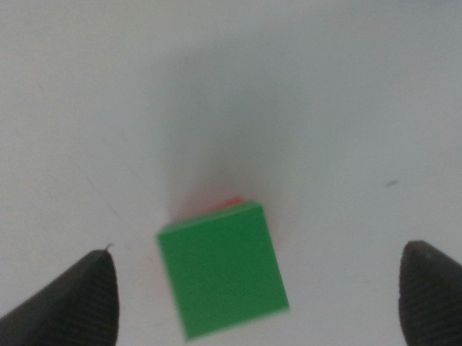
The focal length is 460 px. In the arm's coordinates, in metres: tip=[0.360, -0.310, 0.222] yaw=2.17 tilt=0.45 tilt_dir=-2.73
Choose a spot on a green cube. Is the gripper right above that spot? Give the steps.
Green cube: at (222, 269)
Where the gripper would land: (238, 240)
Offset right in the picture ≈ -0.008 m
Offset up in the picture ≈ -0.012 m
Picture right, in the arm's axes = (cos(yaw), sin(yaw)) = (cos(2.17), sin(2.17)) = (-0.564, 0.826)
Picture up, in the arm's axes = (-sin(yaw), cos(yaw)) = (-0.826, -0.564)
Move = offset right * picture right + offset up * picture up = -0.008 * (-0.564, 0.826) + (-0.012) * (-0.826, -0.564) = (0.014, 0.000) m
Target = tip + move = (0.360, -0.310) + (0.014, 0.000) = (0.374, -0.310) m
Distance to move = sqrt(0.014^2 + 0.000^2) = 0.014 m
Lined up (within 0.02 m)? 0.014 < 0.02, so yes
